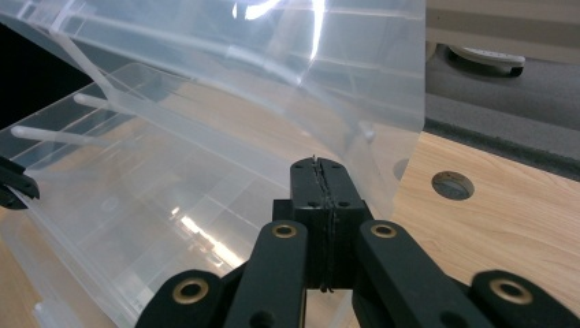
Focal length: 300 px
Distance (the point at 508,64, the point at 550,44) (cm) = 58.2
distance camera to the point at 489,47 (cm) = 117.2
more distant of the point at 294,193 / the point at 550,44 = point at 550,44
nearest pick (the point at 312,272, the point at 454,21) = point at 312,272
